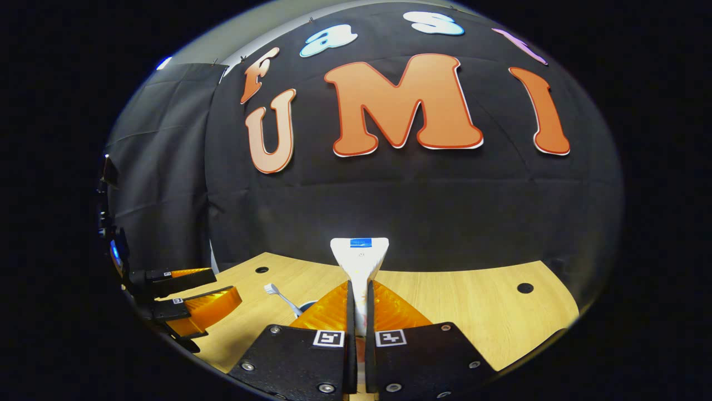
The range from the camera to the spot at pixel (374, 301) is 10.4 cm.
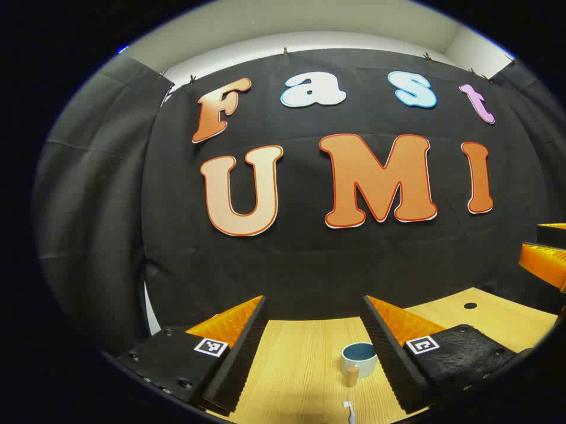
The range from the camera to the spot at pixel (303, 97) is 62.4 cm.
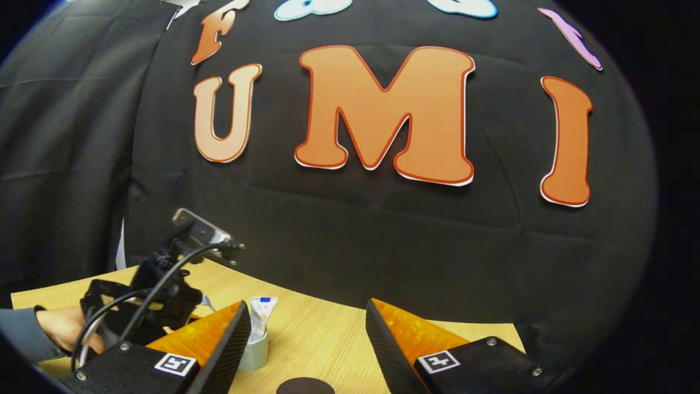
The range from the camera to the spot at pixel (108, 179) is 48.3 cm.
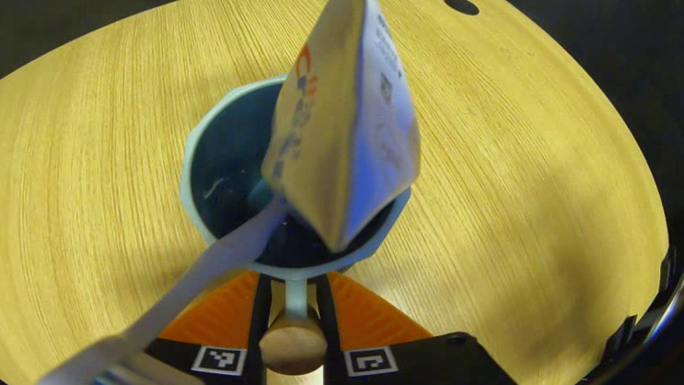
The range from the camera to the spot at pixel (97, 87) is 22.5 cm.
